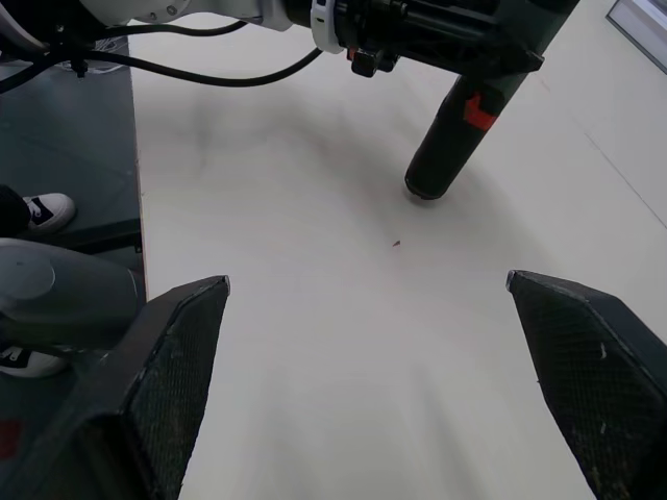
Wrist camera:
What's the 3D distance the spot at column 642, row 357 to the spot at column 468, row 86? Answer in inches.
7.1 in
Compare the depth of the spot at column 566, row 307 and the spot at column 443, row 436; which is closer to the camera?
the spot at column 566, row 307
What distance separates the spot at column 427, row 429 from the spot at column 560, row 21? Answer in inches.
7.6 in
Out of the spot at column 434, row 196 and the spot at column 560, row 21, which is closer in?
the spot at column 560, row 21
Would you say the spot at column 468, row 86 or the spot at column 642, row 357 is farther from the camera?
the spot at column 468, row 86
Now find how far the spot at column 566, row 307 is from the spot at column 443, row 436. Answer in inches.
5.6 in
